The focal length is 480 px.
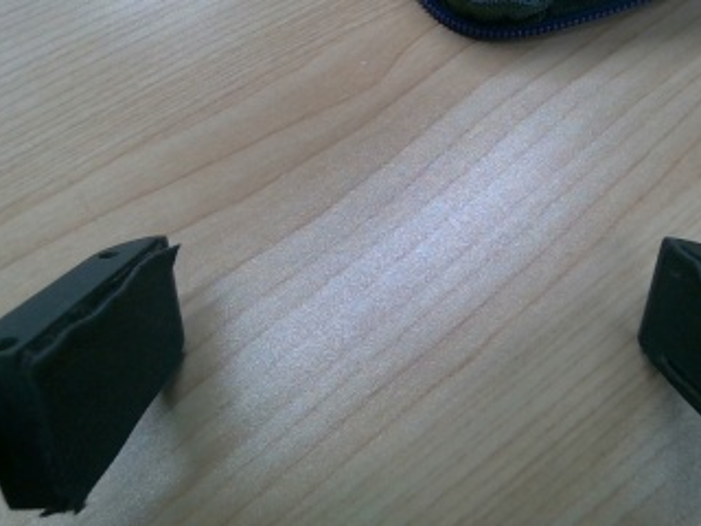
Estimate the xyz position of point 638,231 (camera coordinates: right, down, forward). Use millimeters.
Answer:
(66, -7, 104)

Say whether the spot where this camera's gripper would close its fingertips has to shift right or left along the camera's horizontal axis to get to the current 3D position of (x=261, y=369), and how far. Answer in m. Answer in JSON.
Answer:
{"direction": "left", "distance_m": 0.035}

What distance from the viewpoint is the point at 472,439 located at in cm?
9.0

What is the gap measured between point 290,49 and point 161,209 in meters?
0.055

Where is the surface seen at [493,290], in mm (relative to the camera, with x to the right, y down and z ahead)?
(31, 6, 100)

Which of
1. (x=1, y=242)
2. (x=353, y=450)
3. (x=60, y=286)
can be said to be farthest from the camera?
(x=1, y=242)

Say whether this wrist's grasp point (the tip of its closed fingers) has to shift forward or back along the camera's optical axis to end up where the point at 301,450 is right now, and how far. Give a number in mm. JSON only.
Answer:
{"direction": "back", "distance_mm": 20}

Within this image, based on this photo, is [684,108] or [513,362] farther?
[684,108]

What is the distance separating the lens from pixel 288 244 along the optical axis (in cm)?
10.7

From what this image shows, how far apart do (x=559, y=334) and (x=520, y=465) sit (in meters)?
0.028

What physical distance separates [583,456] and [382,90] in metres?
0.095

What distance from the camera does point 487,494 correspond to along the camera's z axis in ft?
0.281

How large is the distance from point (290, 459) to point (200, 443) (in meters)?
0.018

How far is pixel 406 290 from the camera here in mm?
101

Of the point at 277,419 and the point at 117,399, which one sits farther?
the point at 277,419

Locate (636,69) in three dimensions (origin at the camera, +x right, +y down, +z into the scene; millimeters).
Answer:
(76, -52, 121)

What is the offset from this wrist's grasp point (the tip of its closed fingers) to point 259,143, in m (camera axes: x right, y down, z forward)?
(-0.039, -0.031, 0.007)

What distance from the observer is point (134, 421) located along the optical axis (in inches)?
2.98

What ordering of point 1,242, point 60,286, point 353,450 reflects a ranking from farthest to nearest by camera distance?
1. point 1,242
2. point 353,450
3. point 60,286

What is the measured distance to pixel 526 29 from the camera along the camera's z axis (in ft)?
0.394

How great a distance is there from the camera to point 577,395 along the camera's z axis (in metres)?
0.091

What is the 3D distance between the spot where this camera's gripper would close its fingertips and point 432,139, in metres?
0.033

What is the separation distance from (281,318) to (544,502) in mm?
62

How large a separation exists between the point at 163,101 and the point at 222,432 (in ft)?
0.273

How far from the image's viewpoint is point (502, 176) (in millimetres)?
111

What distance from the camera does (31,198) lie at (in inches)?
4.53
